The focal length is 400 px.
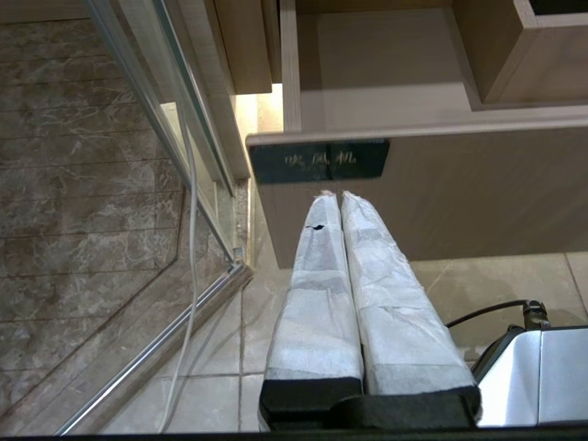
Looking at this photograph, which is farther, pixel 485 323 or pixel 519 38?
pixel 485 323

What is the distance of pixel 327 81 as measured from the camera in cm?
53.6

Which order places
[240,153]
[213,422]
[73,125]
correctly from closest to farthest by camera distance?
[213,422]
[240,153]
[73,125]

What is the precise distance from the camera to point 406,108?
1.677 feet

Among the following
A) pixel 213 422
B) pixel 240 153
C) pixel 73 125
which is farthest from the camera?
pixel 73 125

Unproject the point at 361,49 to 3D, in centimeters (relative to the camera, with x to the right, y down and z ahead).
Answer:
(9.4, -23.7, 55.2)

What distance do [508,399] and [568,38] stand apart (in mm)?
378

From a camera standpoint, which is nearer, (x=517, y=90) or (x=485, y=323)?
(x=517, y=90)

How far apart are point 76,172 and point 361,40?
545mm

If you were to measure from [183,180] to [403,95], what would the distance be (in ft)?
0.994

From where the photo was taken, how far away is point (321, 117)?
51.3 cm

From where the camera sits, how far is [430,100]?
0.513 m

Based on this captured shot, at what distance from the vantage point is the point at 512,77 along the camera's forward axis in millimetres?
449

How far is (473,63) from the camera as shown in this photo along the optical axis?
51.4 centimetres

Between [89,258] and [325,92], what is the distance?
0.458m

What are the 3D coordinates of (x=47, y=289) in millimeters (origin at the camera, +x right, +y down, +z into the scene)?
(-386, 109, 622)

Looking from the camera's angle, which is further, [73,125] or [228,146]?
[73,125]

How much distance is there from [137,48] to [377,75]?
34.1cm

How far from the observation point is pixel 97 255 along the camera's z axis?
0.649 meters

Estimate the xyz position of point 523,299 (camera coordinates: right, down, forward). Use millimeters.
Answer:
(357, 124, 600)

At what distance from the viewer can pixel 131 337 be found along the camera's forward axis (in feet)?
1.924

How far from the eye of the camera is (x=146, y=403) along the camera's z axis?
558mm

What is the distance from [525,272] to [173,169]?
629 millimetres
